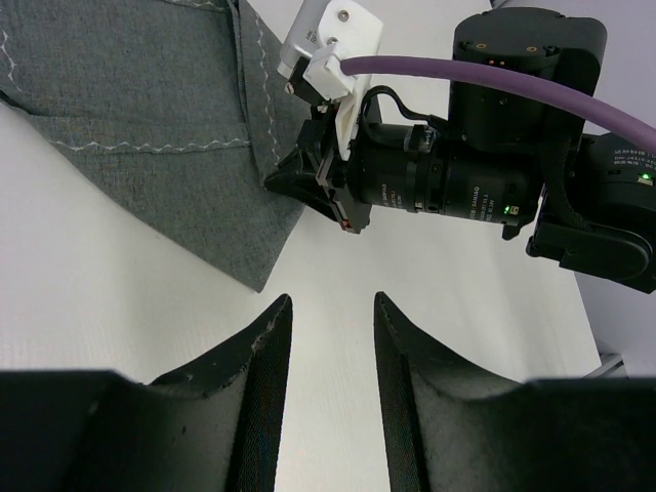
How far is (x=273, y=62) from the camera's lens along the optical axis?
437mm

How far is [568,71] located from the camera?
180 millimetres

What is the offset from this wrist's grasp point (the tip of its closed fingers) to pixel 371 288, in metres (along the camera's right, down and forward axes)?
(0.043, 0.026, 0.295)

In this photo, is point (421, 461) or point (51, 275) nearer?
point (421, 461)

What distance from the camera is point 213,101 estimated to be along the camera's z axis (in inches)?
15.34

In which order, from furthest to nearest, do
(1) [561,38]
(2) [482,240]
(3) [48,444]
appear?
(2) [482,240] > (1) [561,38] > (3) [48,444]

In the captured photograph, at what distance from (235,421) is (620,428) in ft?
0.17

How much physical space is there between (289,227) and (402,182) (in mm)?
160

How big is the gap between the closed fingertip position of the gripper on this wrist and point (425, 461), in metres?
0.09

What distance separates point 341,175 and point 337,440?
26.3cm

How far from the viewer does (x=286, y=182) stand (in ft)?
1.08

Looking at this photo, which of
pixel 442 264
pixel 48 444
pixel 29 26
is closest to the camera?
pixel 48 444

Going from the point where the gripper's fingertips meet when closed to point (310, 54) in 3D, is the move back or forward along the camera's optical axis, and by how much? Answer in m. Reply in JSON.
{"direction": "forward", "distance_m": 0.048}

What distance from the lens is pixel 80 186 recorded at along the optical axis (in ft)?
1.02

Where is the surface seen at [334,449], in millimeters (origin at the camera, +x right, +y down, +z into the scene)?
(1, 189, 375)

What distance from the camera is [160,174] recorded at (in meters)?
0.34

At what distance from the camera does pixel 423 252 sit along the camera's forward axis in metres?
0.50

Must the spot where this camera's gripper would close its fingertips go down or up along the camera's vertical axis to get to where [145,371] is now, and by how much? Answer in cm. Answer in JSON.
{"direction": "down", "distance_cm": 7.6}

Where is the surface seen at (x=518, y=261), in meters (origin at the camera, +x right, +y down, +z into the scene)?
(0.283, 0.021, 0.613)

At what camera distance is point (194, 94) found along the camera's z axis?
1.247ft

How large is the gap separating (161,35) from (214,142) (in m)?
0.11

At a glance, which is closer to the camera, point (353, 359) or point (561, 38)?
point (561, 38)

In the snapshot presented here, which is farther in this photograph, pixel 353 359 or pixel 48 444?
pixel 353 359

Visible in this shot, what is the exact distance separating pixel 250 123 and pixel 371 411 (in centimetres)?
31.7

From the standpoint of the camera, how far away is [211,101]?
1.273 feet

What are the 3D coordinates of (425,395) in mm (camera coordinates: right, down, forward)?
(14, 23, 62)

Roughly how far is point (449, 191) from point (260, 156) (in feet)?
0.72
